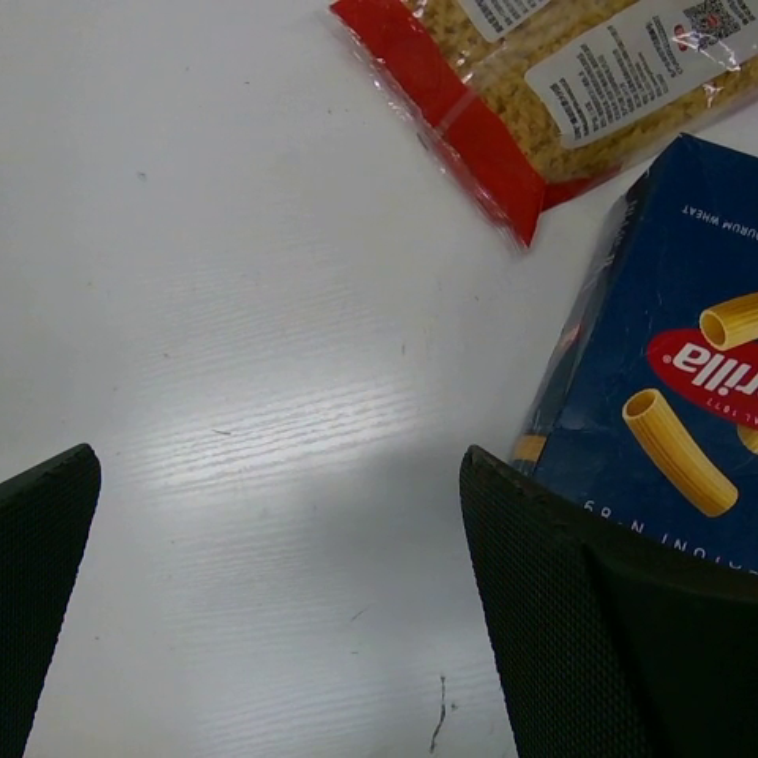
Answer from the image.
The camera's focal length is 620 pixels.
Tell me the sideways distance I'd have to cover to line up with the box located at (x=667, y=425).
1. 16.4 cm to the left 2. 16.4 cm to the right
2.
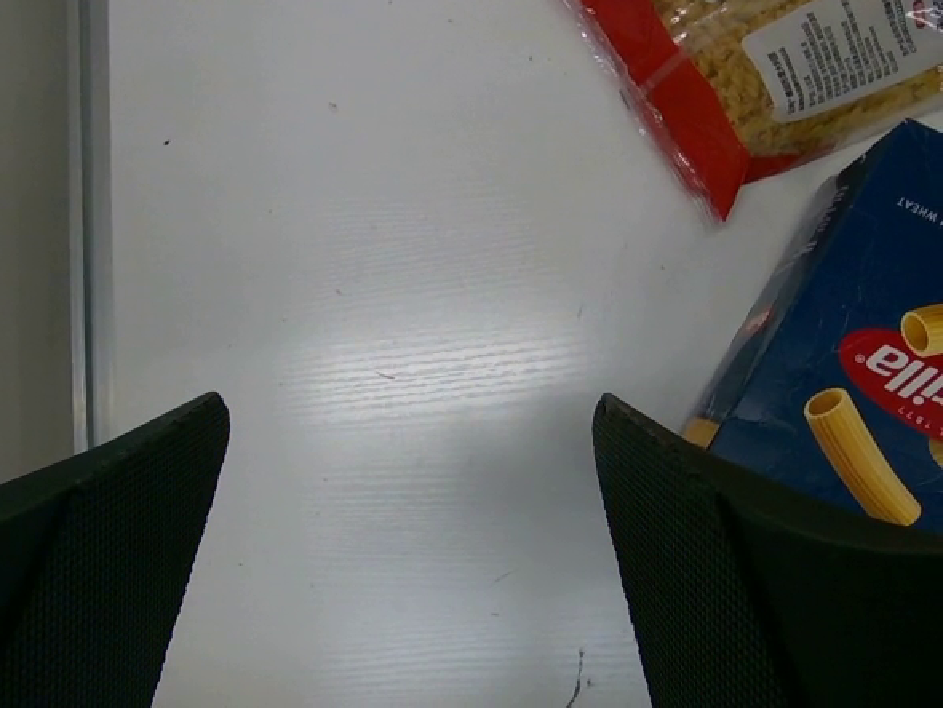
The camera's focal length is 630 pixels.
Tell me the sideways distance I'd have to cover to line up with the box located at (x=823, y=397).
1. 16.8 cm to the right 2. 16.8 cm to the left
1.
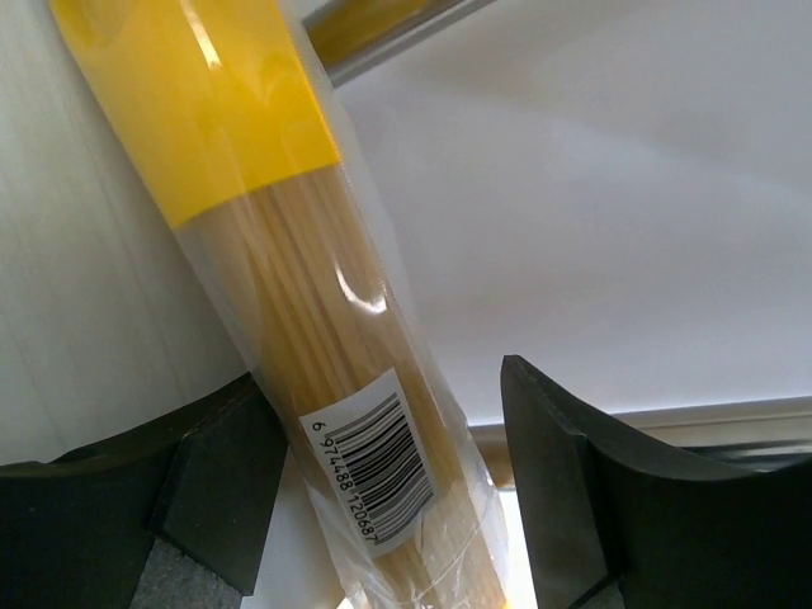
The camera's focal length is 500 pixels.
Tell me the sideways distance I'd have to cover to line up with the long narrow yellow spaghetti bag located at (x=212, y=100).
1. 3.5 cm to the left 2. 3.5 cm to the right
1.
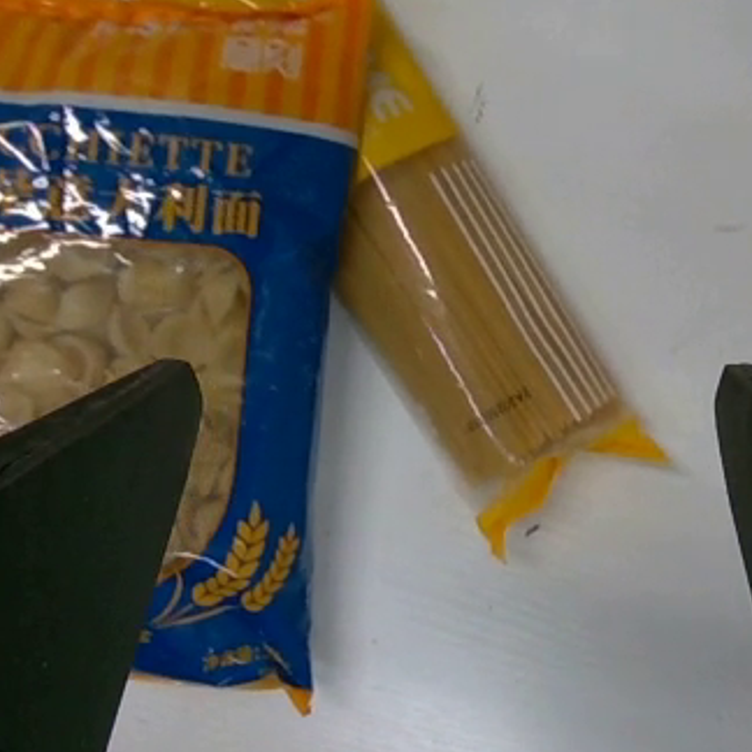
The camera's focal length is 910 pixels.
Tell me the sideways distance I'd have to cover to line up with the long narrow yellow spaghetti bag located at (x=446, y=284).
1.1 cm to the left
